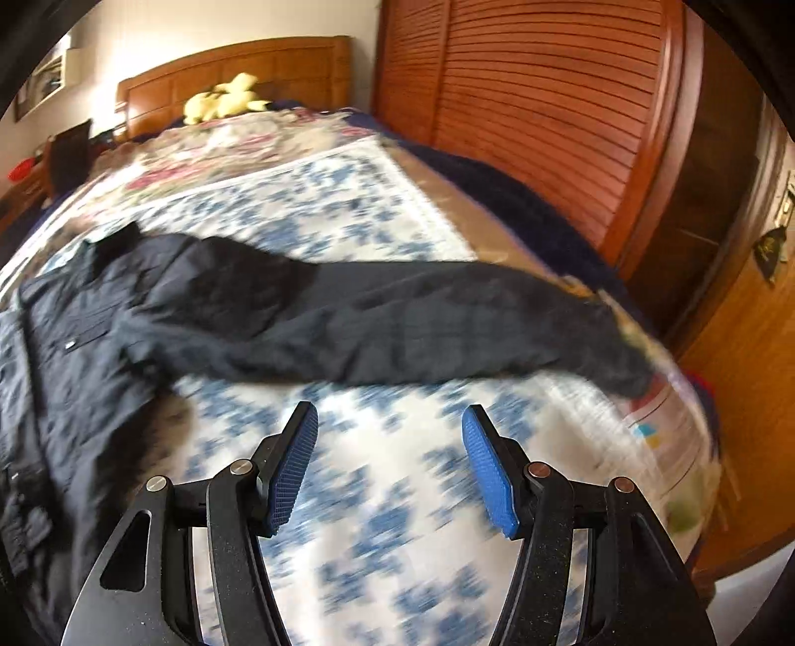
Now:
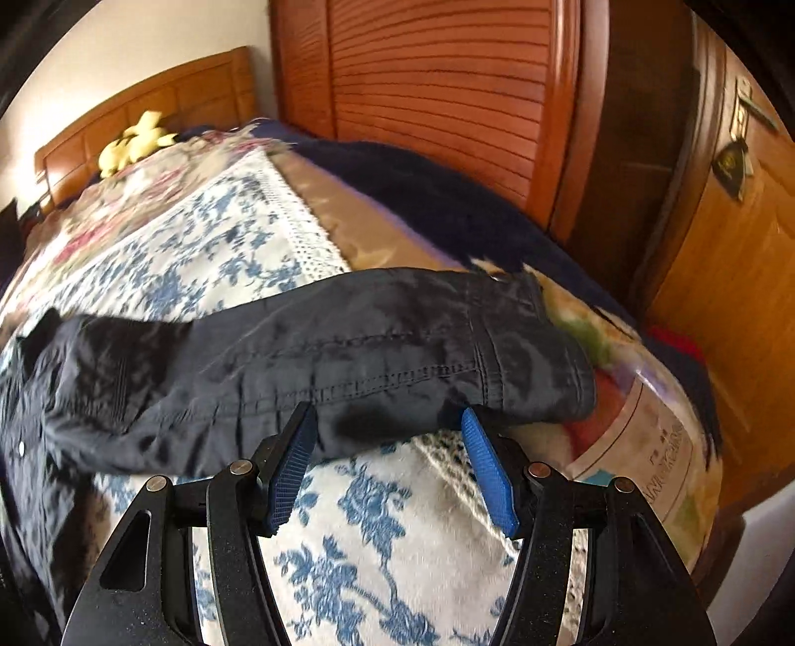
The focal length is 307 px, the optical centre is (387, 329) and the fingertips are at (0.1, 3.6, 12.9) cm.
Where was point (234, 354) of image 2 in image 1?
[379, 295]
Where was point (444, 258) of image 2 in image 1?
[546, 269]
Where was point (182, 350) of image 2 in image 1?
[309, 285]
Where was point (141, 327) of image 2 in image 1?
[265, 255]
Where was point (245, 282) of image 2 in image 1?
[375, 245]
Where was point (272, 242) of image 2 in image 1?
[399, 220]
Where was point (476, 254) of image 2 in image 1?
[569, 272]
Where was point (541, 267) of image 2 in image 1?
[612, 293]
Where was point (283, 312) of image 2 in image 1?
[427, 276]
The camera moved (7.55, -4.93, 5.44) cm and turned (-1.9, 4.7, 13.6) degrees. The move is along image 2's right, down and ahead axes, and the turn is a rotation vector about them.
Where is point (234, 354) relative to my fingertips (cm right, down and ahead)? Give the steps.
In image 1: (379, 295)
Lens distortion: too large to triangulate
Depth by eye: about 19.0 cm
Right of the camera: about -10.4 cm
Down from the camera: about 1.7 cm
Offset = (right, down, depth) - fingertips = (-10.4, 1.7, 19.0) - (0.1, 3.6, 12.9) = (-10.5, -1.9, 6.1) cm
Is that point where the fingertips would close? no
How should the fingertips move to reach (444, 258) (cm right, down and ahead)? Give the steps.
In image 1: (546, 269)
Lens distortion: too large to triangulate
Depth by eye: about 24.2 cm
Right of the camera: about 4.6 cm
Down from the camera: about -5.8 cm
Offset = (right, down, depth) - fingertips = (4.6, -5.8, 24.2) - (0.1, 3.6, 12.9) = (4.5, -9.4, 11.3) cm
Is that point where the fingertips would close? no
